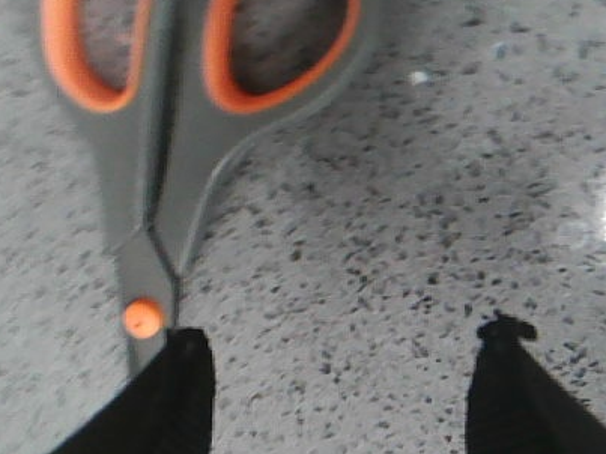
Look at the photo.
When sorting by increasing size, is it an error if the orange pivot screw @ x=143, y=319 comes later than the orange-lined handle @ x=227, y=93? -> yes
When resizing the outline of the orange pivot screw @ x=143, y=319 to match the orange-lined handle, would a scale factor above 1 be an error? -> no
Suppose the photo is turned upside down. Does the orange pivot screw @ x=143, y=319 end up nearer the top than the orange-lined handle? -> yes
Suppose the photo fades out column by column, beginning on the left. Is the scissors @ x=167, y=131 gone before the middle of the picture? -> yes
Swinging the camera left or right would put the orange pivot screw @ x=143, y=319 closer to the centre of view. Which is it? -> left
